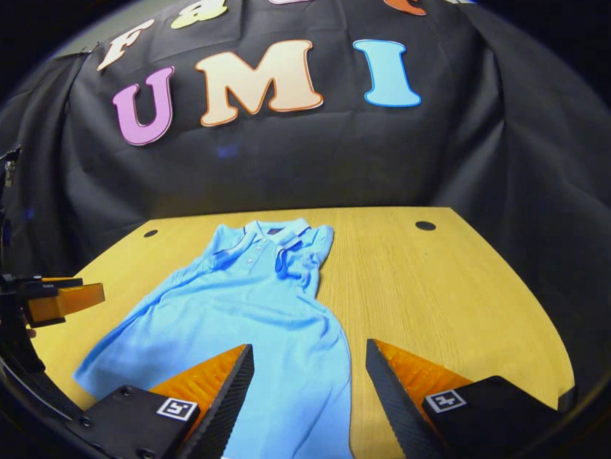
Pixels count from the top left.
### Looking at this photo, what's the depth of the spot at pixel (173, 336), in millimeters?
Approximately 267 mm.

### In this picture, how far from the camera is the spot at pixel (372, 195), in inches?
Approximately 26.8 in.

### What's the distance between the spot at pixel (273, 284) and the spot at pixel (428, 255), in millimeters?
Approximately 306 mm.

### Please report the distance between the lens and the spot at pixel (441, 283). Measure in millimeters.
Approximately 331 mm.

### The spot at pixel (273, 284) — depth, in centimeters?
Approximately 37.7 cm.

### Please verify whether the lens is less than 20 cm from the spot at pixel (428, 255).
No.

